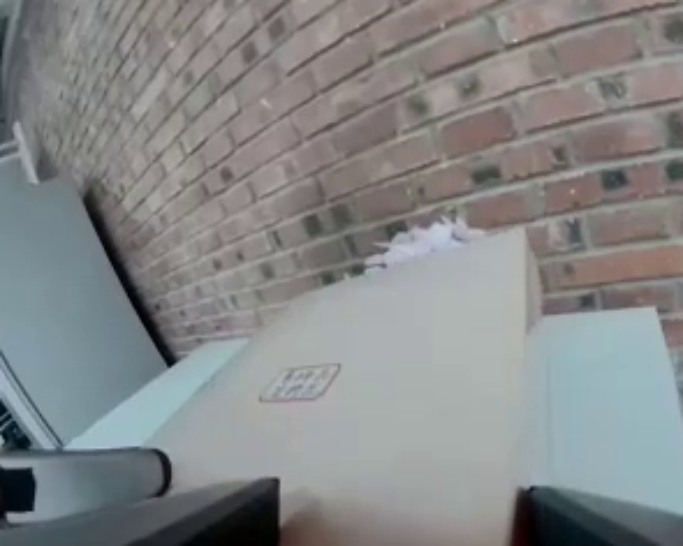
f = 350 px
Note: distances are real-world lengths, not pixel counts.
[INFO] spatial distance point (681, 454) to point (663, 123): 381 mm.
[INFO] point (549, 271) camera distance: 461 mm.
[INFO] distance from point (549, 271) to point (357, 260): 342 mm.
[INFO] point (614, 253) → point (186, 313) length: 1194 mm.
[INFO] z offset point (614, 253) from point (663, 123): 88 mm.
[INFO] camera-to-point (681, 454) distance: 178 mm.
